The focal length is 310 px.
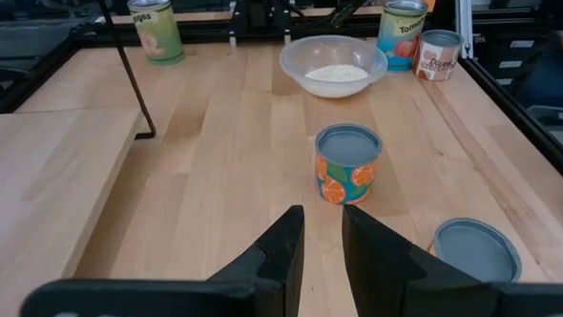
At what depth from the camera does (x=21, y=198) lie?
0.282 meters

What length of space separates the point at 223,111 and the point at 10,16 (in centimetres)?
344.0

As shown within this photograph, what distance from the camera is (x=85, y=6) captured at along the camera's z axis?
2.558 meters

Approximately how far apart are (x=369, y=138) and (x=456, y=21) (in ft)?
1.341

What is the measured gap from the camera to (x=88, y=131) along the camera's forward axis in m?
0.351

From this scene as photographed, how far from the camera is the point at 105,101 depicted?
479 mm

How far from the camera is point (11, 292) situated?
8.58 inches

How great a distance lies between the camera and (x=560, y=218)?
292 millimetres

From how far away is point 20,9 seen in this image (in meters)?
2.692

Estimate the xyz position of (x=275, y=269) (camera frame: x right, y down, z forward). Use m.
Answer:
(-0.001, 0.022, 0.062)

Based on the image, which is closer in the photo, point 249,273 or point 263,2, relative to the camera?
point 249,273

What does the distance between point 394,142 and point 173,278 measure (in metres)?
0.290

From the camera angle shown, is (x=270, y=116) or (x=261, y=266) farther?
(x=270, y=116)

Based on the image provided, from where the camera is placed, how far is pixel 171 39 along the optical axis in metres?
0.541

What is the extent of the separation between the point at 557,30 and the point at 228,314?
0.846 meters

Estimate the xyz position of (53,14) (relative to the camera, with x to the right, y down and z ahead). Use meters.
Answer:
(-1.899, -1.199, 2.644)

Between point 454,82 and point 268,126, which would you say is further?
point 454,82

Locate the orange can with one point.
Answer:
(347, 163)
